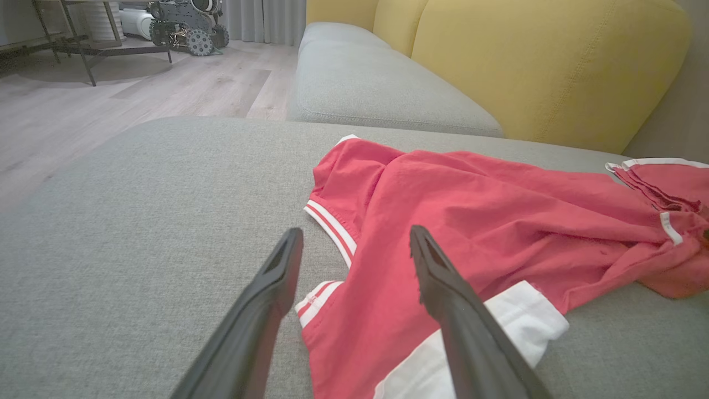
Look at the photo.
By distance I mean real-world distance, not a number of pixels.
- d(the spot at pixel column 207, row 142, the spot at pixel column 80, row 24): 3.19 m
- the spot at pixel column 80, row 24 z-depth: 2.14 m
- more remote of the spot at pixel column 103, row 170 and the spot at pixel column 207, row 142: the spot at pixel column 207, row 142
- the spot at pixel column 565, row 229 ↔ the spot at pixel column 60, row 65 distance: 2.77 m
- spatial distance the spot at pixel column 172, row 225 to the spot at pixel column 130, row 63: 2.47 m
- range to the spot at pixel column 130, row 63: 1.88 m
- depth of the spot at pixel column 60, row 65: 1.67 m
